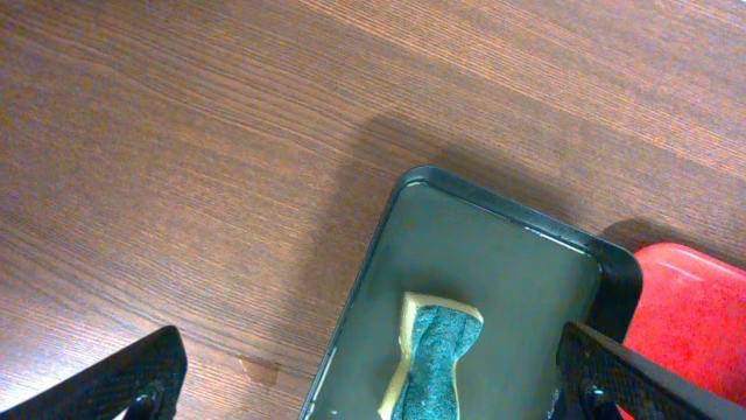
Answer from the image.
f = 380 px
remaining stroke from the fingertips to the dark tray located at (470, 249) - 180 millimeters
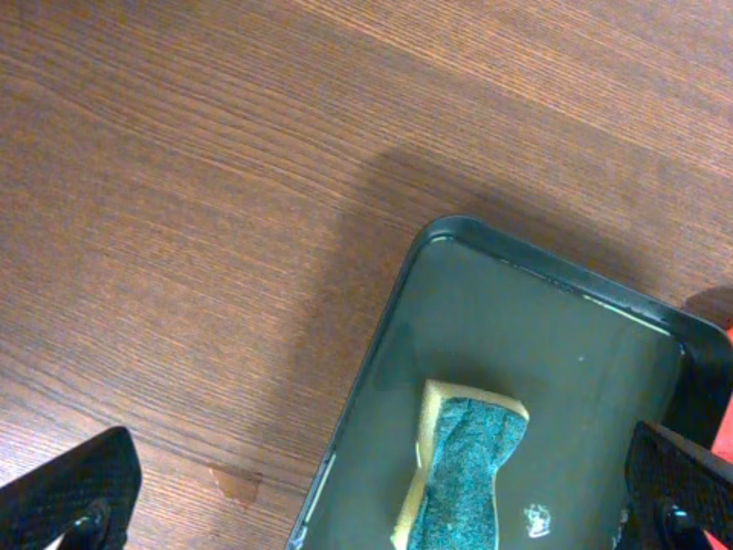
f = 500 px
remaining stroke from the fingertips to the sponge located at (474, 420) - 130 millimeters
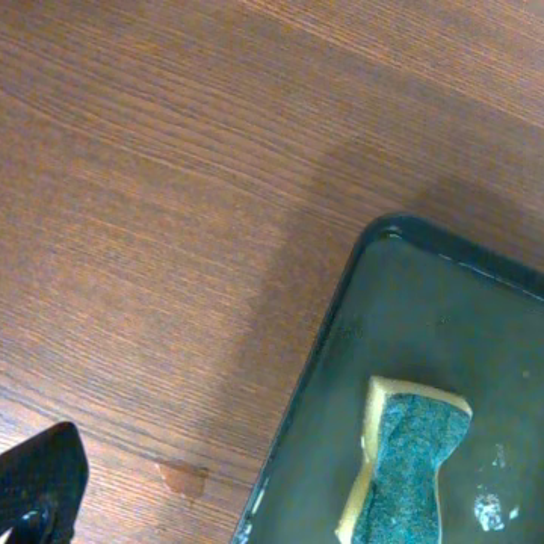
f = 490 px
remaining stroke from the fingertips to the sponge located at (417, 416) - 130 millimeters
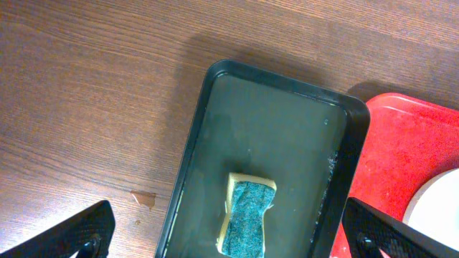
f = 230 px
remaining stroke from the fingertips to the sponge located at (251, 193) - 135 millimeters
